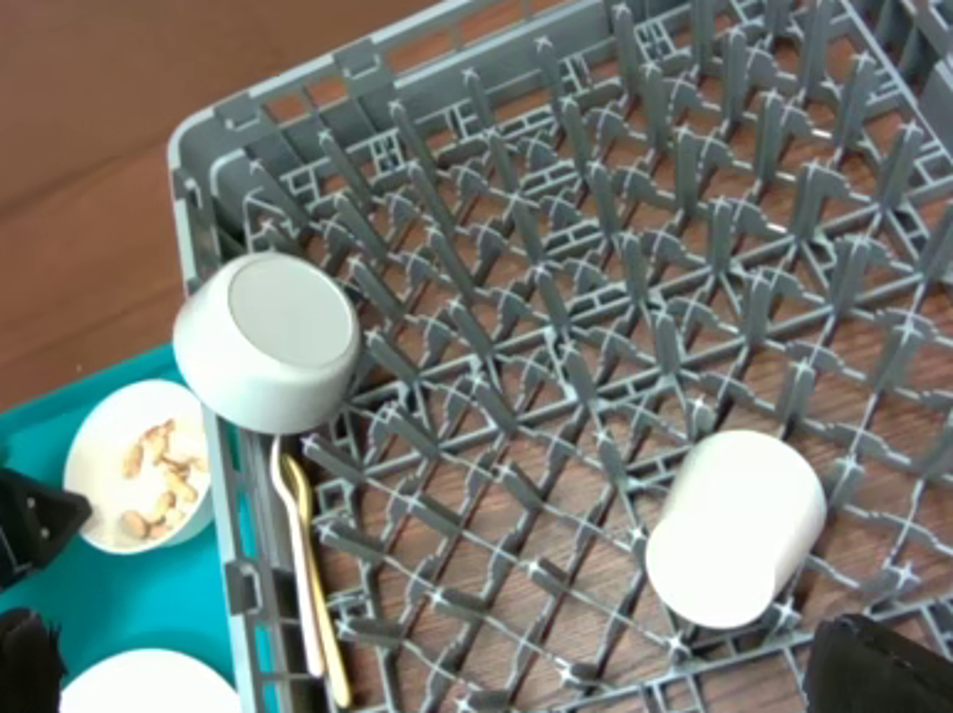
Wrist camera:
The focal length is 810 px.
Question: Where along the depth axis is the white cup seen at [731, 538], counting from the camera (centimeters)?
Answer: 34.8 cm

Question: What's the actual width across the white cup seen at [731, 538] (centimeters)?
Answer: 6.4 cm

